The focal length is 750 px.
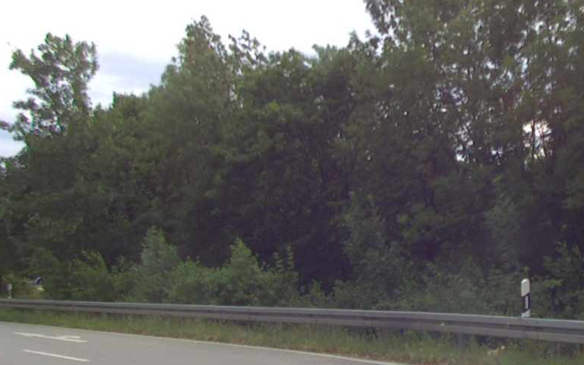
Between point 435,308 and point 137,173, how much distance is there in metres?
26.6

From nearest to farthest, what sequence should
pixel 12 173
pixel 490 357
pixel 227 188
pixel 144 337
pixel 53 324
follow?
pixel 490 357 → pixel 144 337 → pixel 53 324 → pixel 12 173 → pixel 227 188

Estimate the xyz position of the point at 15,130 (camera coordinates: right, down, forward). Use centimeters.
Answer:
(-1078, -189, 3119)

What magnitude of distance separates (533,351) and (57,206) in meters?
23.3

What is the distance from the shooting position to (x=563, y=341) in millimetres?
10656

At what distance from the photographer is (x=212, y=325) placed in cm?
1821

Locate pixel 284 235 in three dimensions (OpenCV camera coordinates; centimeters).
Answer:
(-31, 223, 3252)

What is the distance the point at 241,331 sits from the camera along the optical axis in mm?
17301

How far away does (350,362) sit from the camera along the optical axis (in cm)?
1205

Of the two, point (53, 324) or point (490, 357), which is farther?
point (53, 324)

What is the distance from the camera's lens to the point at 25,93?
104ft

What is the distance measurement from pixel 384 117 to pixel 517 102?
5.91m

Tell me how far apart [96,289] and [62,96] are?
8882mm

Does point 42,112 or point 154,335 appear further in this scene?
point 42,112

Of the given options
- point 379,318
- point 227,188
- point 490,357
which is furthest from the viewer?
point 227,188

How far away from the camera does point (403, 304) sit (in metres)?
15.0

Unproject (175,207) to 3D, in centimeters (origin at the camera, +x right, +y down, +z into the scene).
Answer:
(-568, 125, 3785)

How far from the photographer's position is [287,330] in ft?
53.0

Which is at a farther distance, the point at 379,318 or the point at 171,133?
the point at 171,133

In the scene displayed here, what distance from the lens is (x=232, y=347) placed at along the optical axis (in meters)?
15.4

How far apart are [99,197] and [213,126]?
299 inches

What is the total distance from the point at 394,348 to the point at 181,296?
1066cm

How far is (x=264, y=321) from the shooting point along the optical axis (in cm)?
1742
